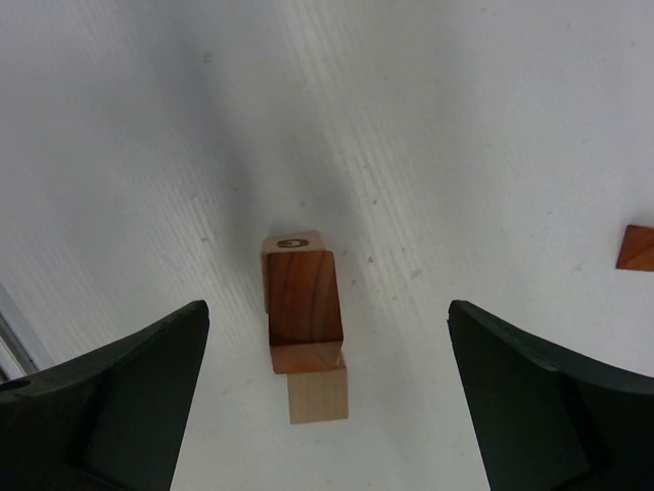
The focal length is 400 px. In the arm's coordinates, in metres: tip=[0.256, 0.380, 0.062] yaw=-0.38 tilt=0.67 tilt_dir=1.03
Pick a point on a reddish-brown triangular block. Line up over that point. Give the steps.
Reddish-brown triangular block: pixel (637, 253)
Spot straight below the gripper: (325, 282)
Offset right in the image ≈ 0.198 m
Offset up in the image ≈ -0.004 m
Image right, in the arm's axes = (cos(yaw), sin(yaw)) = (cos(-0.38), sin(-0.38)) = (0.929, -0.371)
Image up, in the arm's axes = (-sin(yaw), cos(yaw)) = (0.371, 0.929)
Move = offset right × image right + offset up × image up = 0.198 × (0.929, -0.371) + (-0.004) × (0.371, 0.929) = (0.182, -0.077) m
Goal = tip + move = (0.256, 0.380) + (0.182, -0.077) = (0.438, 0.303) m
Length of the move = √(0.182² + (-0.077)²) = 0.198 m
Lined up before the move (within 0.02 m)? 0.198 ≥ 0.02, so no
